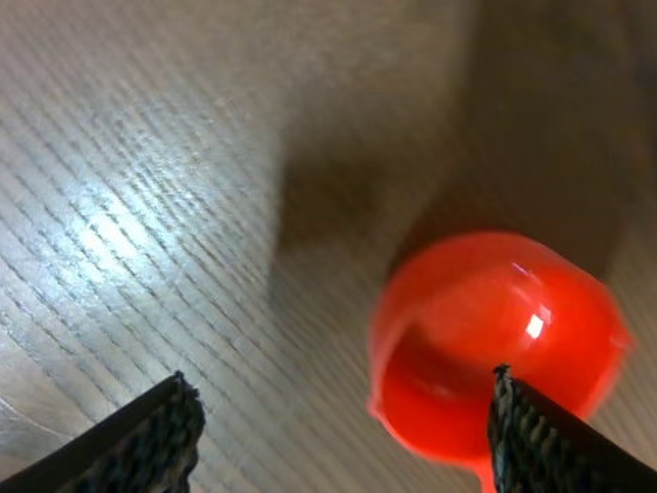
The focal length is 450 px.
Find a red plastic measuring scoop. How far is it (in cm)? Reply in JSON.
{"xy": [489, 303], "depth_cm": 13.3}
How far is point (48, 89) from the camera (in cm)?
11.1
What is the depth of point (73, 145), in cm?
11.5
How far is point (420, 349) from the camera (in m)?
0.14
